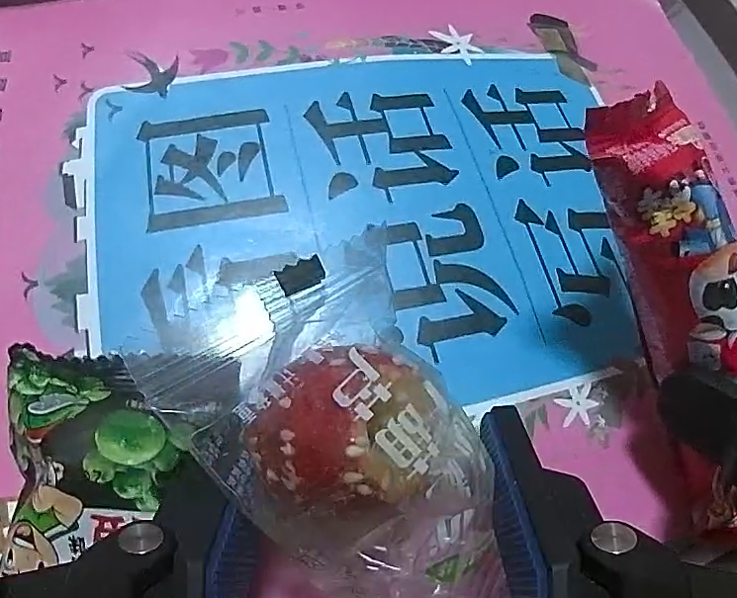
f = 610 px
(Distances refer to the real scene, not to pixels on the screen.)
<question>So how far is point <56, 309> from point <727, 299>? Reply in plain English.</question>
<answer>6.0 inches or so.</answer>
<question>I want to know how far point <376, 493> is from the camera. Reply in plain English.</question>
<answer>I'd say 3.5 inches.</answer>
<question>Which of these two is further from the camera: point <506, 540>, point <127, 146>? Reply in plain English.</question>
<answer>The more distant is point <127, 146>.</answer>
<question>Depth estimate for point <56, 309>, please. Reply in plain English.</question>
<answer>I'd estimate 5.3 inches.</answer>
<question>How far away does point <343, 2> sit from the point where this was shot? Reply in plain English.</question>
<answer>It's roughly 7.7 inches from the lens.</answer>
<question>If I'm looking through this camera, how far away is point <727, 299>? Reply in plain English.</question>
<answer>The depth is 4.4 inches.</answer>
